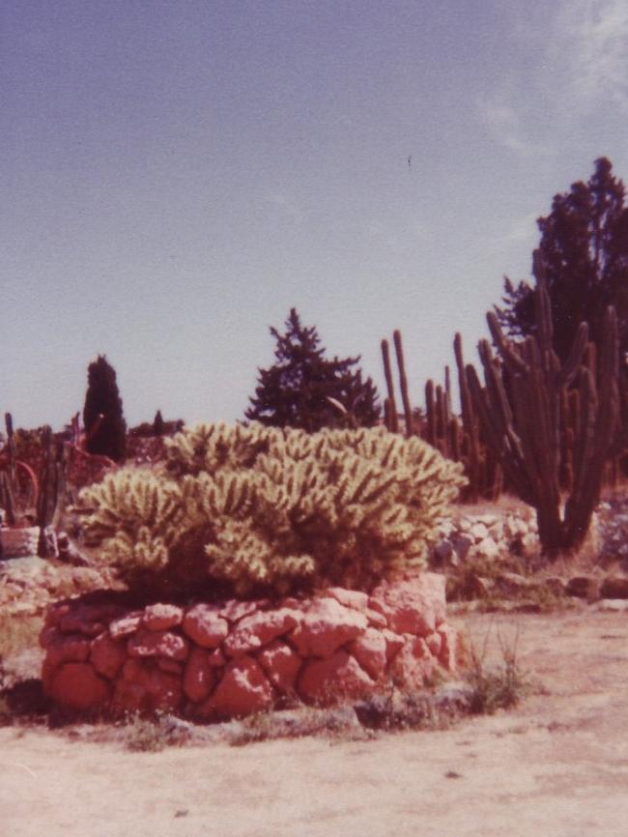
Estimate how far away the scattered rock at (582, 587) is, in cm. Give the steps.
Endpoints: (565, 588), (599, 588)
Physical span ≈ 34.1 cm
Apparent span = 599 - 565 = 34 px
Focal length ≈ 920 px
Distance = focal length × physical span / apparent span = 920 × 34.1 / 34 = 922.7 cm
